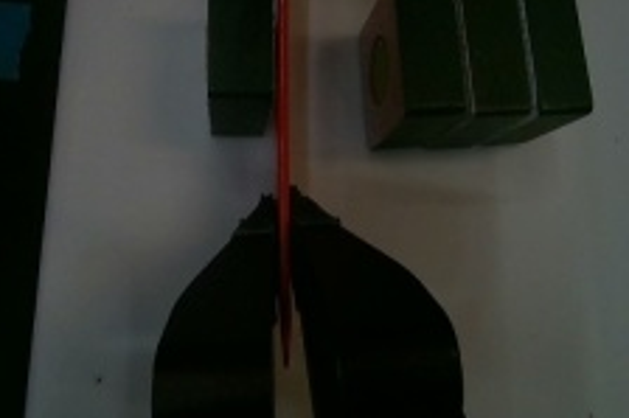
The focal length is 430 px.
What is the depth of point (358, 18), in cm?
17.0
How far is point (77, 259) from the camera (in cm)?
14.7
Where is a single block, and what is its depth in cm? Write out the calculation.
Pixel: (245, 40)
Opposite edges: (209, 44), (273, 44)
Span in pixels = 273 − 209 = 64 px
Physical span ≈ 1.9 cm
Depth = focal length × physical span / span in pixels = 430 × 1.9 / 64 = 12.8 cm
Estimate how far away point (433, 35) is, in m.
0.135
